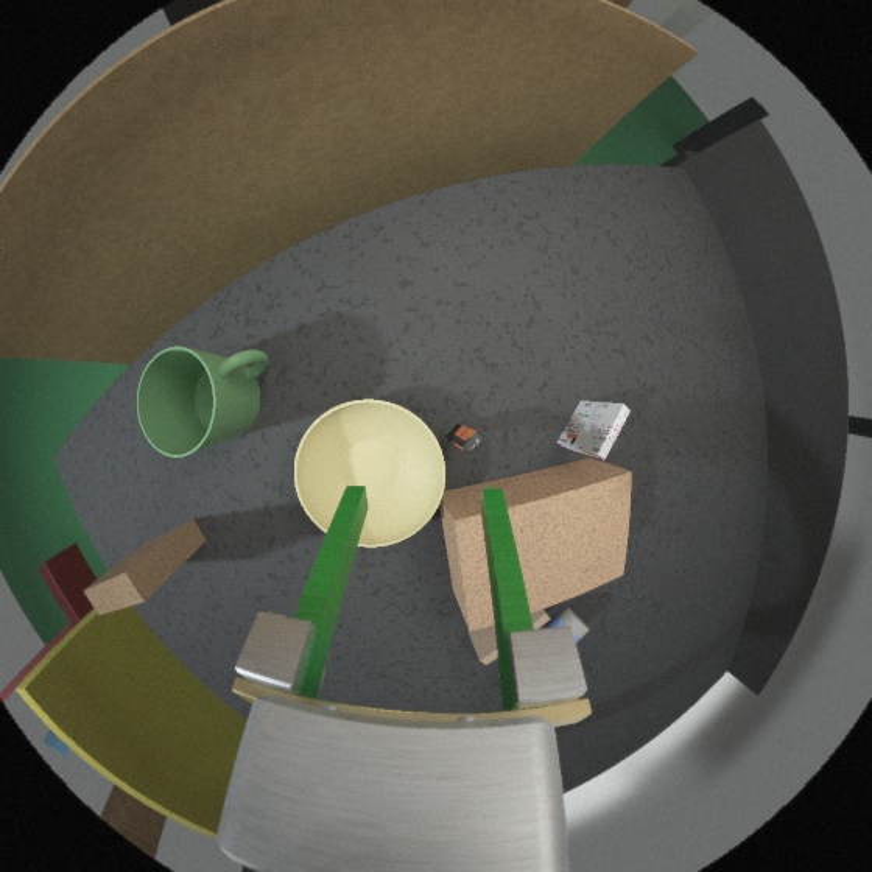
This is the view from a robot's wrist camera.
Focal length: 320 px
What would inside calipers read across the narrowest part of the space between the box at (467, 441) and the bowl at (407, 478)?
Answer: 1.1 centimeters.
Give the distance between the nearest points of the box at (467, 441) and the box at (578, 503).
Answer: 4.4 centimeters.
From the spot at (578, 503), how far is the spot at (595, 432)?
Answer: 6.4 centimeters.
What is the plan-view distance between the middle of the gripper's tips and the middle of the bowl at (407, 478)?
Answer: 3.3 centimeters.
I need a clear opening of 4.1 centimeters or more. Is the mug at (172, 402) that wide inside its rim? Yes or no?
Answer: Yes.
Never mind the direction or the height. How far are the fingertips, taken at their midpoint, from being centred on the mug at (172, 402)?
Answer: 17.5 centimeters.
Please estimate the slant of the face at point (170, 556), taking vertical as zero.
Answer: 0 deg.
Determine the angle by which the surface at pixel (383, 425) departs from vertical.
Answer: 55 deg.
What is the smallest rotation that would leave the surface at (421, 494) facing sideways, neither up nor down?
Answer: 47 deg.
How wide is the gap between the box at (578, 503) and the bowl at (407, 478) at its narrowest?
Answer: 0.4 centimeters.
